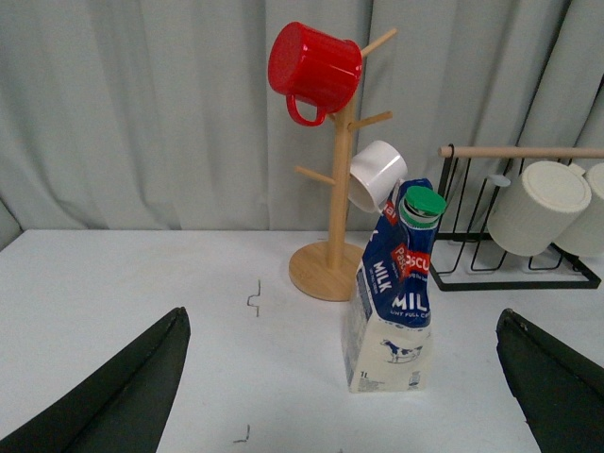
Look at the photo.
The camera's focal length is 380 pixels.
est. distance the milk at column 392, row 312 to the spot at column 243, row 150	32.9 centimeters.
depth at the milk at column 392, row 312	29.6 centimeters.
viewer distance to the spot at column 243, row 150	52.7 centimeters.
measured depth of the spot at column 393, row 250	31.9 centimeters.
3D dist the spot at column 407, row 354 to the spot at column 308, row 310	16.8 centimeters.
